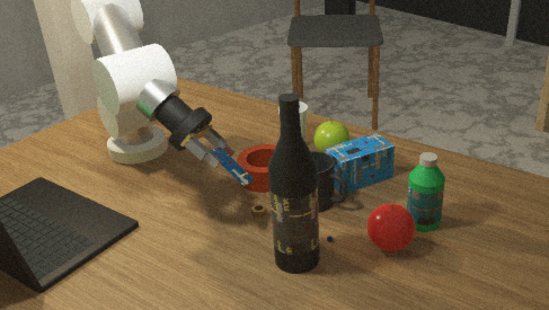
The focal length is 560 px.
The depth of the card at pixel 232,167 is 98.4 centimeters.
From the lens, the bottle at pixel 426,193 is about 95.1 centimeters away.
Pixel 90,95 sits 213.3 centimeters from the camera.
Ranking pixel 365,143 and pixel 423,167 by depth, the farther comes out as pixel 365,143.
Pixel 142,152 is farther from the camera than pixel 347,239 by 26.2 centimeters.
